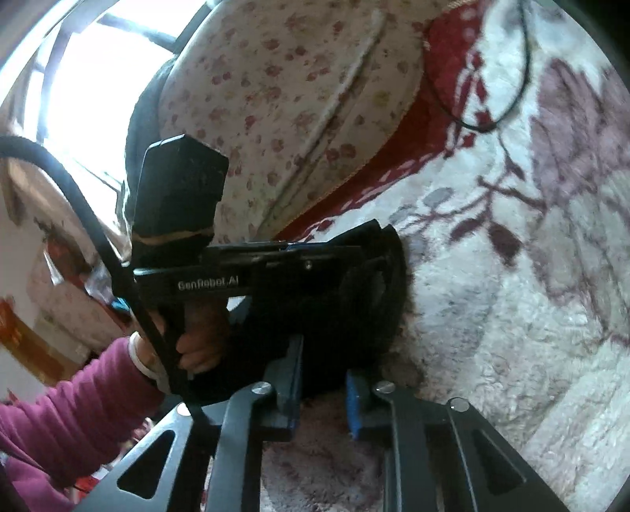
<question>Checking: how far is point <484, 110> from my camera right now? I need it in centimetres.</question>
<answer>About 12.8 centimeters.</answer>
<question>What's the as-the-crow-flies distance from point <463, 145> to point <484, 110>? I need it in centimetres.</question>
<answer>About 4.6 centimeters.</answer>
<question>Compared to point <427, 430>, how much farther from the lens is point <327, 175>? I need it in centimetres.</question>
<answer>About 30.8 centimeters.</answer>
